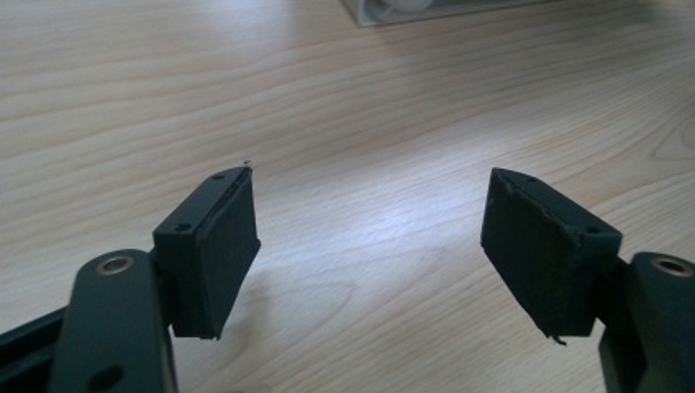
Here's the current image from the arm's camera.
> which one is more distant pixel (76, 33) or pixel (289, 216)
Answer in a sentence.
Pixel (76, 33) lies farther out.
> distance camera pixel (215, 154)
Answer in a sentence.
The camera is 15.0 centimeters from pixel (215, 154).
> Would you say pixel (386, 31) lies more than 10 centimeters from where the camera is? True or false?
True.
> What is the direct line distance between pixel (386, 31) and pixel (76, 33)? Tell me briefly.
About 16.0 centimeters, straight-line.
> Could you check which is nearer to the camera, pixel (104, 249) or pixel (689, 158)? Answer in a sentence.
Pixel (104, 249) is closer to the camera.
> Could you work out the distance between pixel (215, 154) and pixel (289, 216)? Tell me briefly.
Roughly 4.2 centimeters in a straight line.
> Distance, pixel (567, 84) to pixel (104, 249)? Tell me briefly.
Estimated: 24.9 centimeters.
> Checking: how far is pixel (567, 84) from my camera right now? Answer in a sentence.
It's 21.0 centimeters away.
